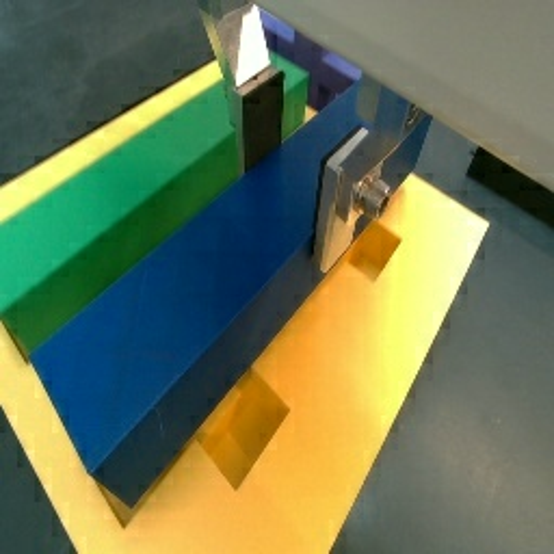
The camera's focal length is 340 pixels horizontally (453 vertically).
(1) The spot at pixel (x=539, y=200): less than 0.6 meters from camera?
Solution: Yes
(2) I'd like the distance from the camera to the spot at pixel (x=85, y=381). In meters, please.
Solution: I'd estimate 0.095 meters.
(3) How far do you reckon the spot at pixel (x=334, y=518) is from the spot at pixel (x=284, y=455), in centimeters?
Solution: About 2.5 centimeters, straight-line.
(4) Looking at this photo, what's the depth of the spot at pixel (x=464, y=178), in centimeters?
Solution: About 31.5 centimeters from the camera.
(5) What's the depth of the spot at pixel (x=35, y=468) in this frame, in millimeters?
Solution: 128 millimeters or so.
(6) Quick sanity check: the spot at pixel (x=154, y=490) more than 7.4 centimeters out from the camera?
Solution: Yes
